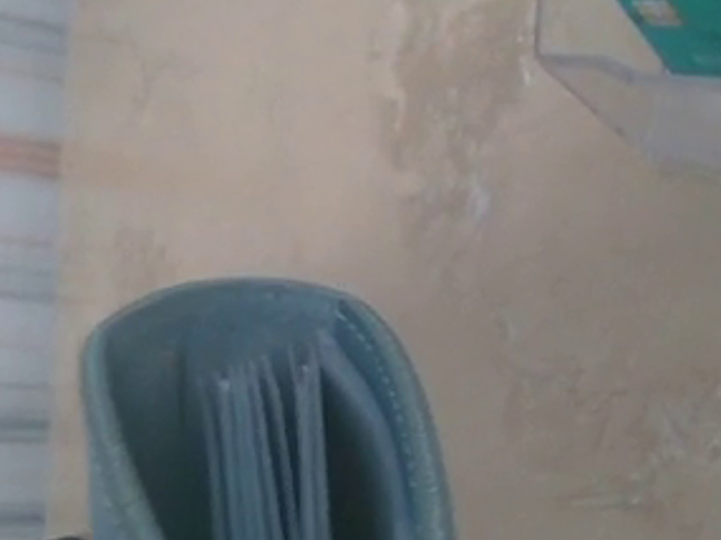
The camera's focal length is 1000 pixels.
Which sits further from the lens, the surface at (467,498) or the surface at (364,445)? The surface at (467,498).
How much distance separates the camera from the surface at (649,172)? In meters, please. About 0.256 m.
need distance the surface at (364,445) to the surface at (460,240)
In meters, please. About 0.229 m.
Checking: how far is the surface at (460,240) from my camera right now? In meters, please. About 0.326 m.
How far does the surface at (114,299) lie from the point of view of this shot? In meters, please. About 0.646 m.
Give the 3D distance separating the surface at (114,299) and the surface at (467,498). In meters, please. About 0.390 m.
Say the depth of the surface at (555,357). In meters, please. About 0.280 m.
